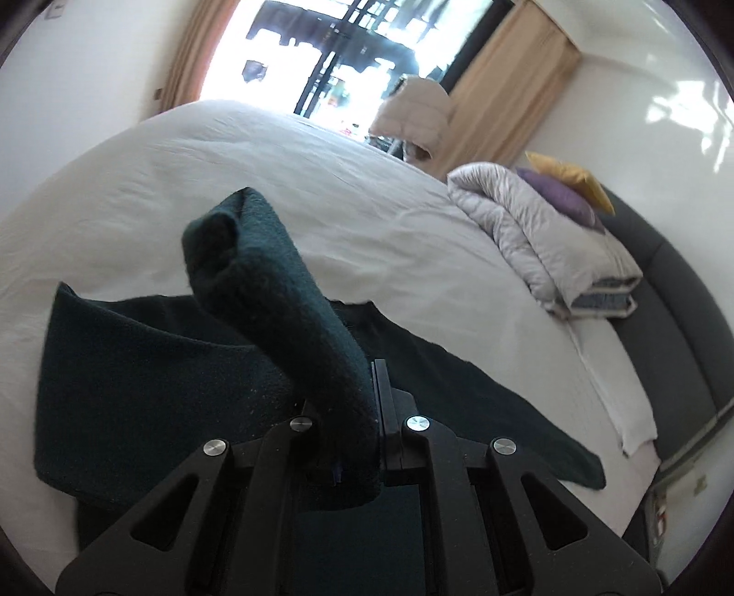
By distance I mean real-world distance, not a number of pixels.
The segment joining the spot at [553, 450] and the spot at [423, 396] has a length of 34.5cm.
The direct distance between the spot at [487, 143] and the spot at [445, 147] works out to 40.0cm.
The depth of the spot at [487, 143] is 195.6cm.
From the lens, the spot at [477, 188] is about 106.7cm away.
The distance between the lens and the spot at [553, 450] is 40.0cm.
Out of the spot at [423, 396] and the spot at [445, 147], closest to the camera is the spot at [423, 396].
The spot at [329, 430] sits 7.6cm from the camera.
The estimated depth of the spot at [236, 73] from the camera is 203.6cm.
